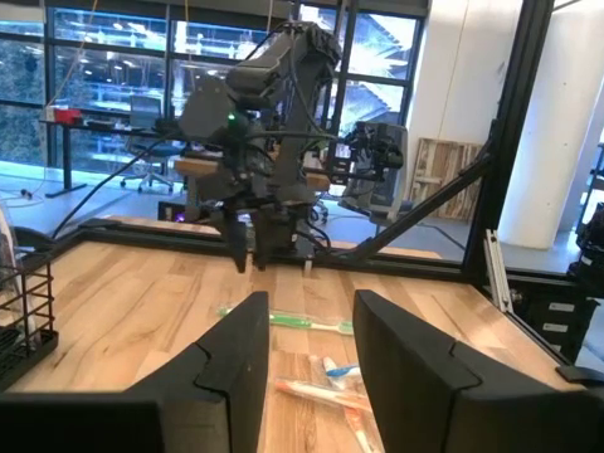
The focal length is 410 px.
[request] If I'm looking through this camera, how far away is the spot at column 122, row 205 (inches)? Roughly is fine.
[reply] Roughly 139 inches from the viewpoint.
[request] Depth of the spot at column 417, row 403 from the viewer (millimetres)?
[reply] Maybe 71 millimetres.
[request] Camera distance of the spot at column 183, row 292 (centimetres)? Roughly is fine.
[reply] Estimated at 58 centimetres.
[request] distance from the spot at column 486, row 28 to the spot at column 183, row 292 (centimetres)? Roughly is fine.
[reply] It's about 469 centimetres.
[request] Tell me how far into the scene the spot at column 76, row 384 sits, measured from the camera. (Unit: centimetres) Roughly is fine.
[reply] Roughly 36 centimetres from the viewpoint.
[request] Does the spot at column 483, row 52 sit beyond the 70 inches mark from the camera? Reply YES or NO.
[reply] YES.
